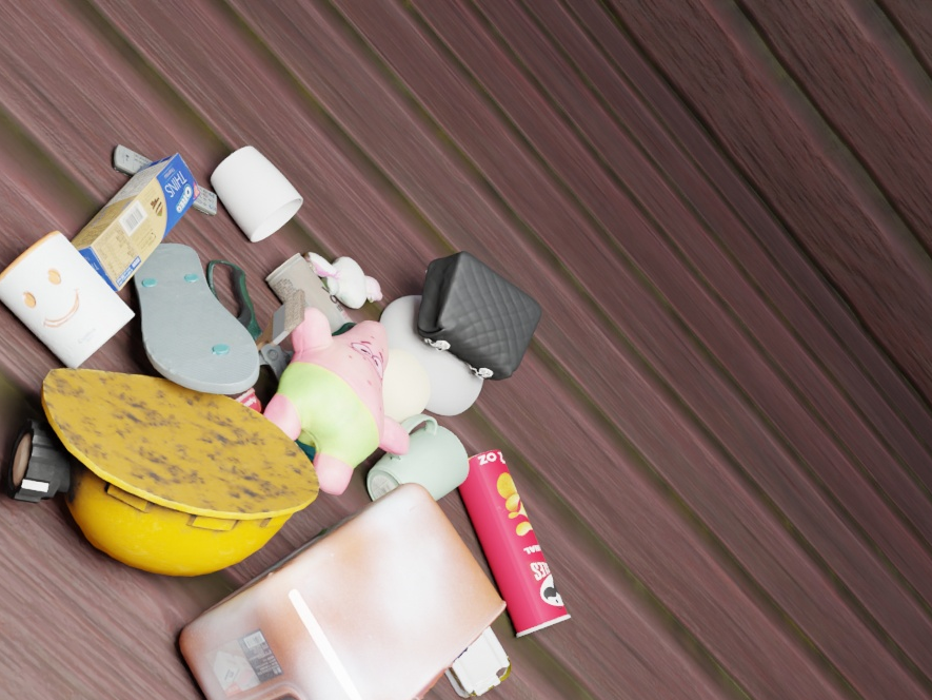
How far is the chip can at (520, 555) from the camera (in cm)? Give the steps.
Opposite edges: (474, 454), (544, 628)
Physical size across the line of sight ≈ 23.2 cm
Size in pixels = √((544 - 474)² + (628 - 454)²) = 188 px
Focal length ≈ 970 px
Depth = focal length · physical size / size in pixels = 970 · 23.2 / 188 = 119.7 cm
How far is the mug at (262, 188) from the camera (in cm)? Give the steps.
Opposite edges: (227, 156), (282, 226)
Physical size across the line of sight ≈ 11.0 cm
Size in pixels = √((282 - 227)² + (226 - 156)²) = 89 px
Depth = focal length · physical size / size in pixels = 970 · 11.0 / 89 = 119.9 cm
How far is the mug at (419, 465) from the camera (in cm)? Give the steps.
Opposite edges: (367, 472), (468, 472)
Physical size across the line of sight ≈ 11.7 cm
Size in pixels = 468 - 367 = 101 px
Depth = focal length · physical size / size in pixels = 970 · 11.7 / 101 = 112.4 cm
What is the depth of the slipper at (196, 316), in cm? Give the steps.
Opposite edges: (151, 253), (245, 392)
Physical size across the line of sight ≈ 16.7 cm
Size in pixels = √((245 - 151)² + (392 - 253)²) = 168 px
Depth = focal length · physical size / size in pixels = 970 · 16.7 / 168 = 96.4 cm
